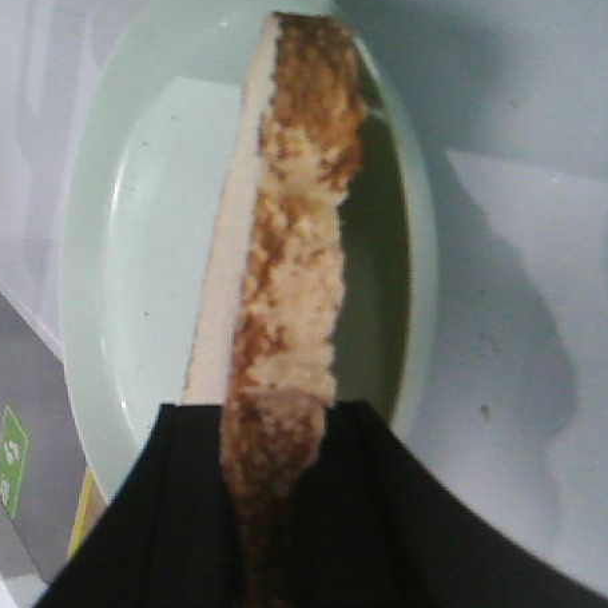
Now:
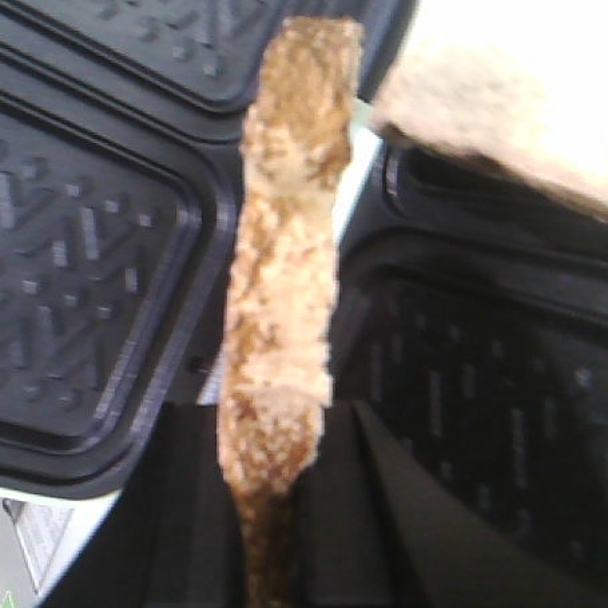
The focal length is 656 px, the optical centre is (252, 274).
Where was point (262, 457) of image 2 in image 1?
moved
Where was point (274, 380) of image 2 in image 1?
moved
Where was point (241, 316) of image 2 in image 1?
moved
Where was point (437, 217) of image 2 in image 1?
out of view
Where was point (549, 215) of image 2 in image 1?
out of view
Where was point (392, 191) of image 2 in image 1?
out of view
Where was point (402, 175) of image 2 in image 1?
out of view
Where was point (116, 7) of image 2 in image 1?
out of view
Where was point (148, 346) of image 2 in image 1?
out of view
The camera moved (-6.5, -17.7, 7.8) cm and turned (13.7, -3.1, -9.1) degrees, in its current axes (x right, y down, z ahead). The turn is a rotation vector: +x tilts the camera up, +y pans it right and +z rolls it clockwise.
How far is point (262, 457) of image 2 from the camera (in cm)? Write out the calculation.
Match in image 1: it moved, so can't triangulate
Estimated depth ~ 9.4 cm
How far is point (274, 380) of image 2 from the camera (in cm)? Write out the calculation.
Match in image 1: it moved, so can't triangulate
Estimated depth ~ 9.4 cm
